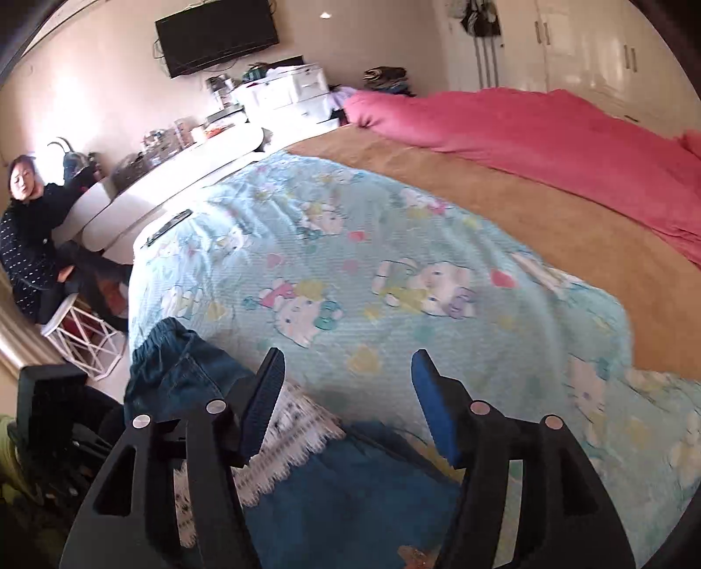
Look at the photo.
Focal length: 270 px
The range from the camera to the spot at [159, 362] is 23.4 cm.
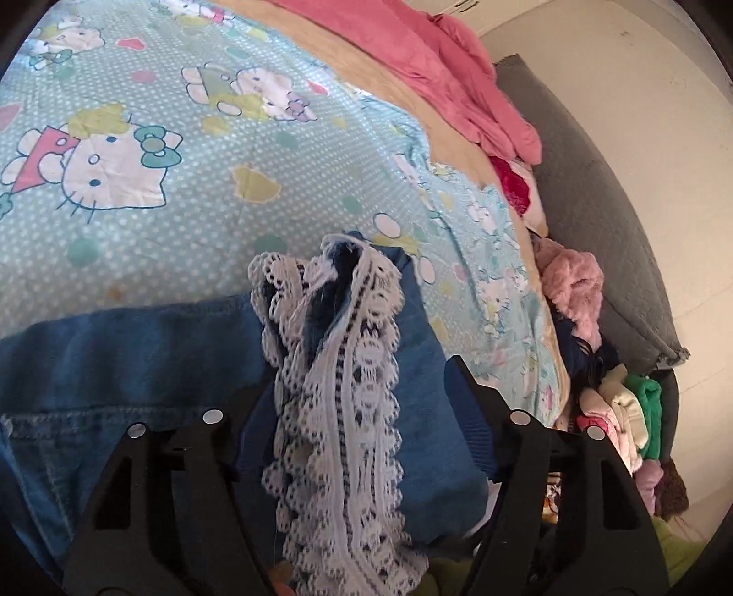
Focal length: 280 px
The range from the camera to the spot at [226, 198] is 14.6 cm.
